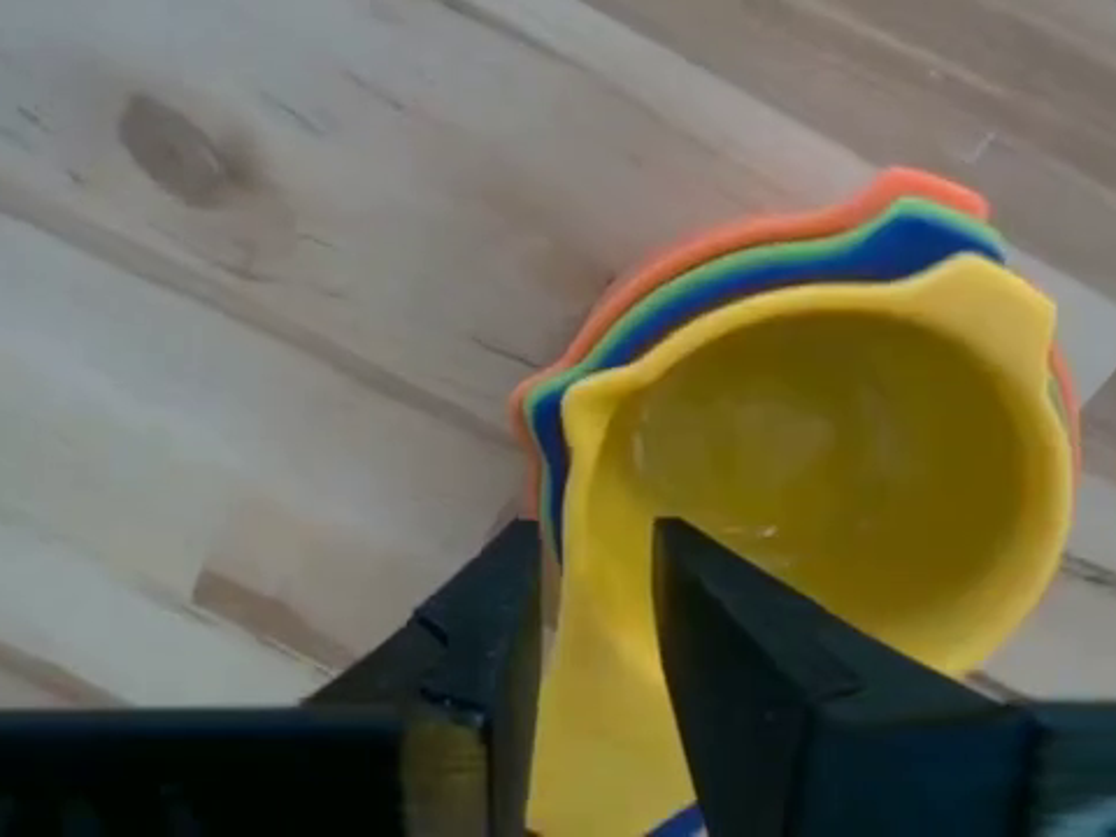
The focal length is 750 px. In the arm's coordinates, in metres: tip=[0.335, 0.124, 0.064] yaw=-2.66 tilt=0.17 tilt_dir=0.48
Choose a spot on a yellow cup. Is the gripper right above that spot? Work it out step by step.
Yellow cup: at (845, 468)
Where the gripper would land: (607, 527)
Gap right in the image ≈ 0.042 m
Gap up in the image ≈ -0.003 m
Image right, in the arm's axes = (cos(yaw), sin(yaw)) = (cos(-2.66), sin(-2.66)) = (-0.886, -0.463)
Image up, in the arm's axes = (-sin(yaw), cos(yaw)) = (0.463, -0.886)
Move = gap right * image right + gap up * image up = 0.042 * (-0.886, -0.463) + (-0.003) * (0.463, -0.886) = (-0.039, -0.017) m
New position = tip + move = (0.335, 0.124) + (-0.039, -0.017) = (0.296, 0.107) m
Distance to move = sqrt((-0.039)^2 + (-0.017)^2) = 0.043 m
Lined up (within 0.02 m)? 0.043 >= 0.02, so no
